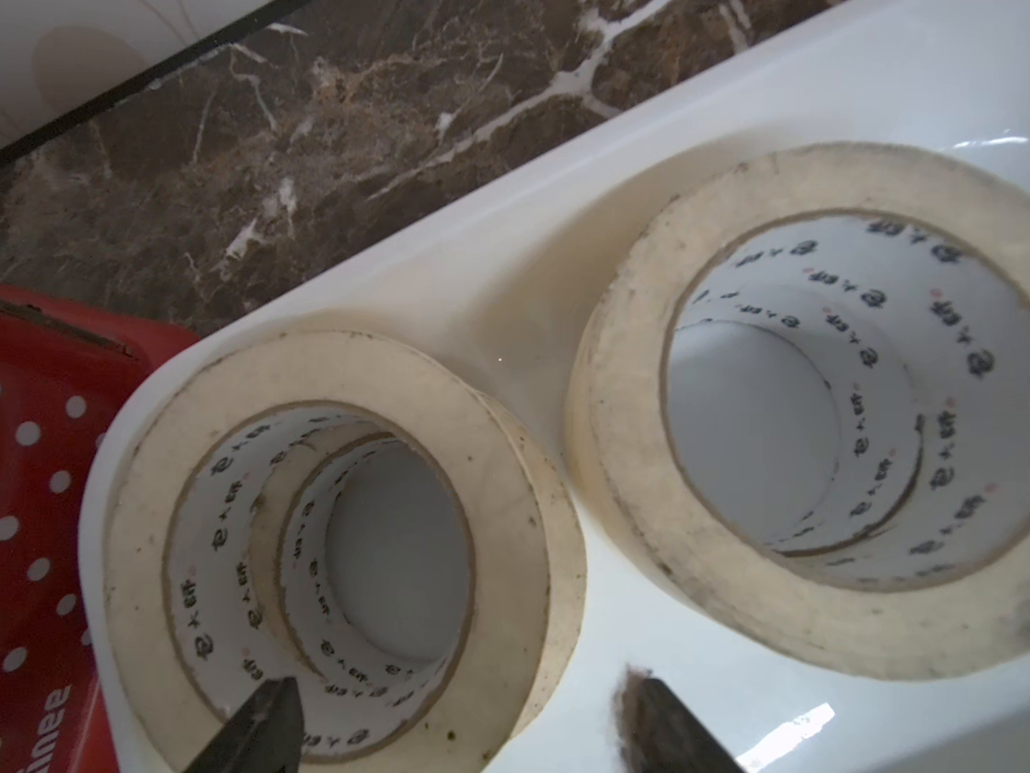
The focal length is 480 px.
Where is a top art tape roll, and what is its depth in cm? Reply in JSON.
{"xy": [859, 416], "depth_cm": 15.8}
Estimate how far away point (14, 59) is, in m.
0.24
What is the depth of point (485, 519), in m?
0.11
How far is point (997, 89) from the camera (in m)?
0.16
